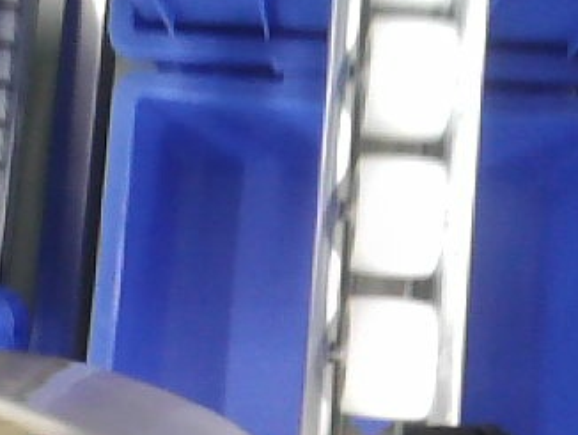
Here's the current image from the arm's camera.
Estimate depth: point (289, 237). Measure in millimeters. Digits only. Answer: 723
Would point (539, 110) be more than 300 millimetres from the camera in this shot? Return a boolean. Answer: True
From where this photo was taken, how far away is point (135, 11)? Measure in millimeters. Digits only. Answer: 585
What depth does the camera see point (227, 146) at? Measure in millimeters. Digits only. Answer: 683
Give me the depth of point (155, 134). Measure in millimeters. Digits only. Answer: 625
